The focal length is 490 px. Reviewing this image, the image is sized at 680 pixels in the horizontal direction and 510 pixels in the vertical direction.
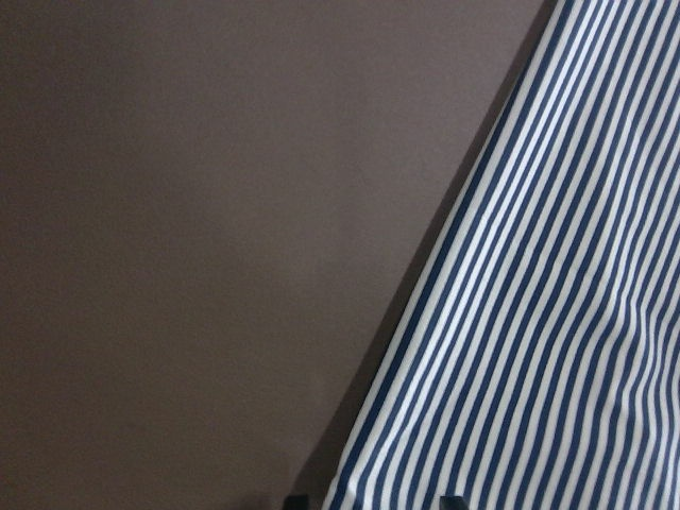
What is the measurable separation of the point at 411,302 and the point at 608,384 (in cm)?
8.5

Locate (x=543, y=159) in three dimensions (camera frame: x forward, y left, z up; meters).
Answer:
(0.184, -0.076, 0.037)

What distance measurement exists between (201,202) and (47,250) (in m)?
0.05

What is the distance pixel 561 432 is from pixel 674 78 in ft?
0.48

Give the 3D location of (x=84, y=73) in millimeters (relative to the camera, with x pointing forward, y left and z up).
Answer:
(149, 77, 56)

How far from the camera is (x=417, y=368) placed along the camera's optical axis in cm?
17.0

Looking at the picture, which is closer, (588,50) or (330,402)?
(330,402)

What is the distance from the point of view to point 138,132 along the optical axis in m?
0.15

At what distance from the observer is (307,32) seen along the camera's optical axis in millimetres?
166

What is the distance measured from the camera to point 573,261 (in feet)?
0.61

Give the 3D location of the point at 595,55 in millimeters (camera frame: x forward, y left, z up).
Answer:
(190, -98, 78)

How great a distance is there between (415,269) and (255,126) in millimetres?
72

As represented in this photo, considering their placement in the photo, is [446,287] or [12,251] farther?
[446,287]

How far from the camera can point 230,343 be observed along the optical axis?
15.7 centimetres

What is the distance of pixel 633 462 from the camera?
0.19 m

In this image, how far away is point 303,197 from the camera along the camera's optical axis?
16.4 centimetres

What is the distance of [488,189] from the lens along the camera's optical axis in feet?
0.58

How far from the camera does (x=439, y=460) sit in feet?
0.56

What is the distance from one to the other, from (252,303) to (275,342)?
0.01 m

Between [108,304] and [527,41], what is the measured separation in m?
0.17
